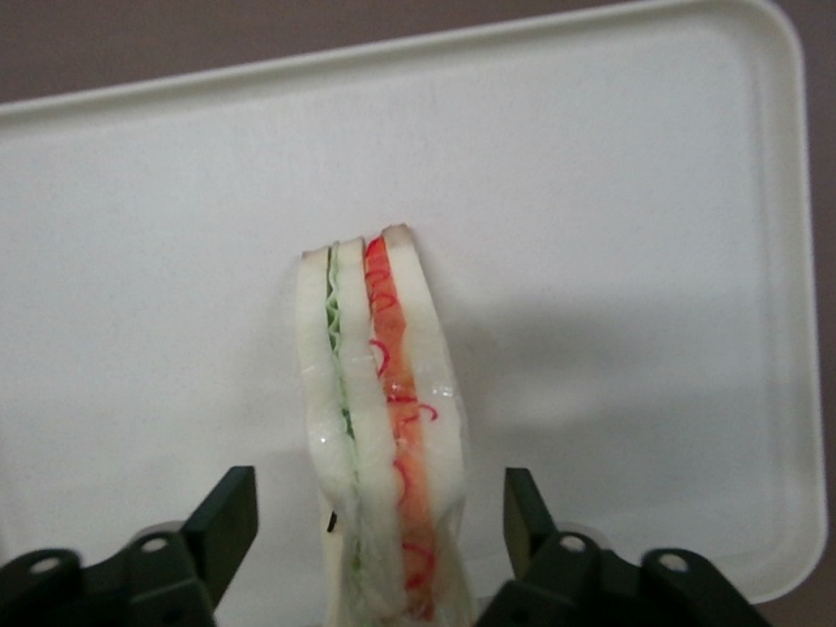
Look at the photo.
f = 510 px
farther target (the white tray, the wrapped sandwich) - The white tray
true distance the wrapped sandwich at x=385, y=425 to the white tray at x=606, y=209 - 135 mm
